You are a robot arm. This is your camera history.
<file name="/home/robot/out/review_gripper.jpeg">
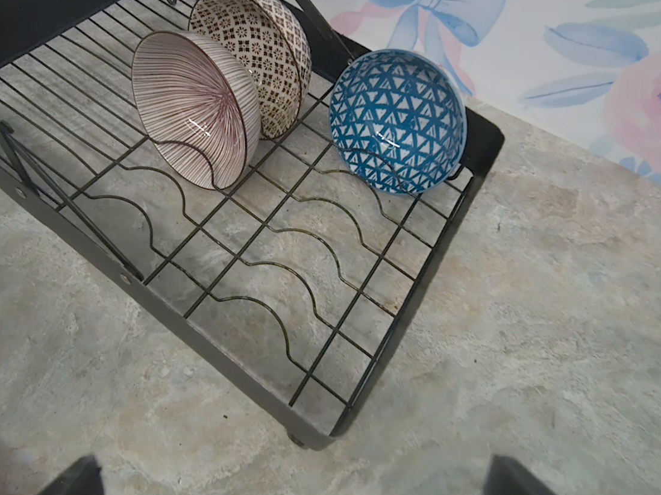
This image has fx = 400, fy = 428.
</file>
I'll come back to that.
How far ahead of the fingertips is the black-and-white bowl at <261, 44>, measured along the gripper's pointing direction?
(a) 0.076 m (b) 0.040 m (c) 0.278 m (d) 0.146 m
(c) 0.278 m
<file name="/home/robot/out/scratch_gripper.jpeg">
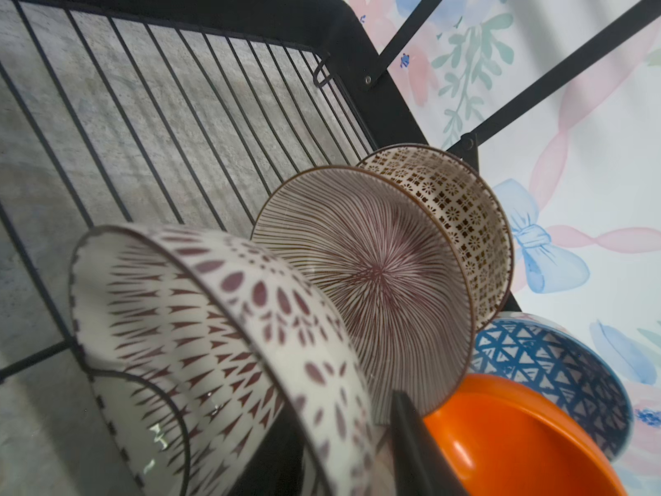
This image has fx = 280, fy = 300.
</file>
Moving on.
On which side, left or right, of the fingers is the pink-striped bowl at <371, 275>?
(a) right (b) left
(a) right
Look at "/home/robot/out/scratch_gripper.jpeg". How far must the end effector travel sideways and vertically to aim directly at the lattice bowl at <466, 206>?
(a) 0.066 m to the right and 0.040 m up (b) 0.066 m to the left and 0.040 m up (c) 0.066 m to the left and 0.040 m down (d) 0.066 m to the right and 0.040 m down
(a) 0.066 m to the right and 0.040 m up
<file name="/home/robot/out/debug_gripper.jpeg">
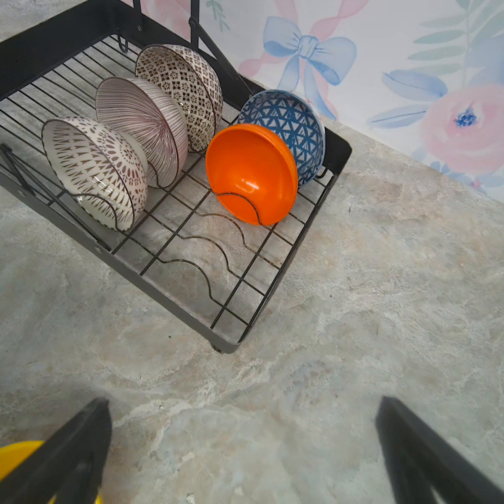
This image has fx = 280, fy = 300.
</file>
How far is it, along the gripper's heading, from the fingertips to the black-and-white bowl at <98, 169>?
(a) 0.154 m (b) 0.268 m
(b) 0.268 m
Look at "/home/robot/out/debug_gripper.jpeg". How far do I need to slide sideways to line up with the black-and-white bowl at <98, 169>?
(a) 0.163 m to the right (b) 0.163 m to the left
(b) 0.163 m to the left
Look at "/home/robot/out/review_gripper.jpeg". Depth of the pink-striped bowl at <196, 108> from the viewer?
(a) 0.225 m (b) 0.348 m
(b) 0.348 m
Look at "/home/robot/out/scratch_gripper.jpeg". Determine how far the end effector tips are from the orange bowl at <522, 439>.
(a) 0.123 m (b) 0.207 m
(a) 0.123 m
